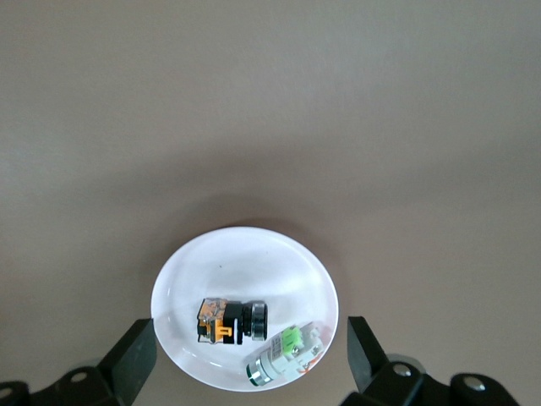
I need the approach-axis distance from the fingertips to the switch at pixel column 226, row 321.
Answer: ~13.3 cm.
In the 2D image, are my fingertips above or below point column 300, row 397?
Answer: Above.
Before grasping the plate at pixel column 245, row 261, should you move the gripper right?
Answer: No.
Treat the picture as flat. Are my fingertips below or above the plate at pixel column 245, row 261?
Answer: Below.
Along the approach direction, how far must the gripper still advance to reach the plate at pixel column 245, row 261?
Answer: ~15.9 cm.
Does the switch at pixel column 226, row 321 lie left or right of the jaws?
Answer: Left.
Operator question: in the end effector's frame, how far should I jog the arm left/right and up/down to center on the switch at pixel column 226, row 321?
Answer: Left: 3.0 cm, down: 6.5 cm.
